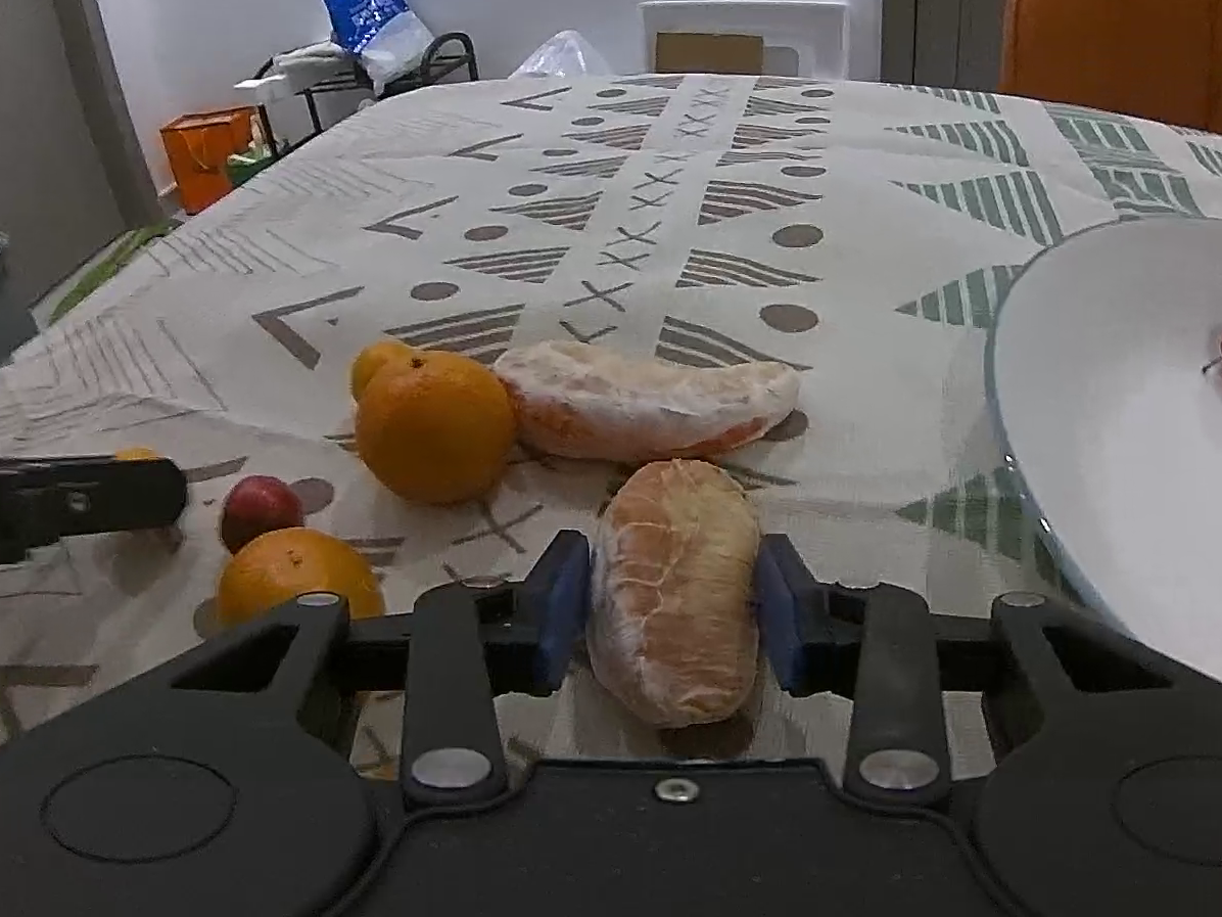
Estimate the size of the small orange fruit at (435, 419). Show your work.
Actual span ≈ 3.9 cm
Edge pixels: (435, 351), (435, 503)
Span in the image = 503 - 351 = 152 px
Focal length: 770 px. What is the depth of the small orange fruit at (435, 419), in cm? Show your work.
Distance from the camera = focal length * actual span / span in the image = 770 * 3.9 / 152 = 19.8 cm
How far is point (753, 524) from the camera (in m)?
0.133
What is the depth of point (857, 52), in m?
1.528
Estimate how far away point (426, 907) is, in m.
0.040
